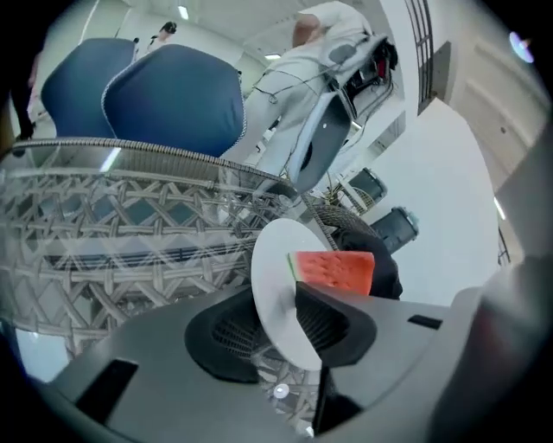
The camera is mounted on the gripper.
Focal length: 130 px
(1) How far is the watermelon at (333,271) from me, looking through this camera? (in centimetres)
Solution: 11.7
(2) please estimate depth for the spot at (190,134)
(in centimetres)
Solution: 28.6
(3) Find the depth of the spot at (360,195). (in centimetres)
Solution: 164.3
